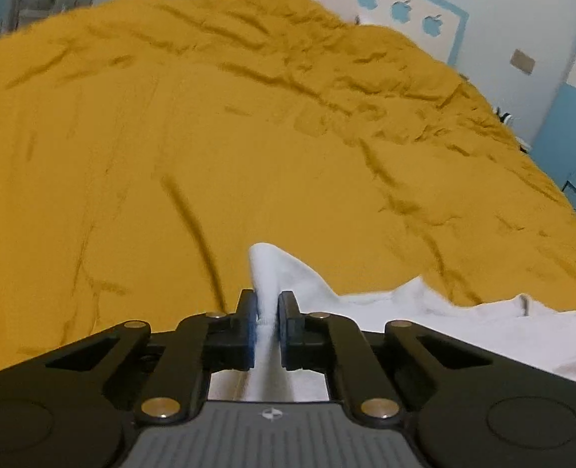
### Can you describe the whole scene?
A black gripper at the bottom of the view is pinching a piece of white cloth. The cloth lies against a large, wrinkled yellow fabric that covers most of the view. A pale patterned item is partly visible at the top edge.

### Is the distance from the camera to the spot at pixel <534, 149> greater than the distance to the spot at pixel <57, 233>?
Yep.

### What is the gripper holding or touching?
A piece of white cloth.

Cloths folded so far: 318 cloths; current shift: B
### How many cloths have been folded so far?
So far, 318 cloths have been folded.

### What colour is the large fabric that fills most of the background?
The large fabric is a golden yellow.

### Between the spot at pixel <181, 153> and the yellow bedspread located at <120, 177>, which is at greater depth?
The spot at pixel <181, 153>.

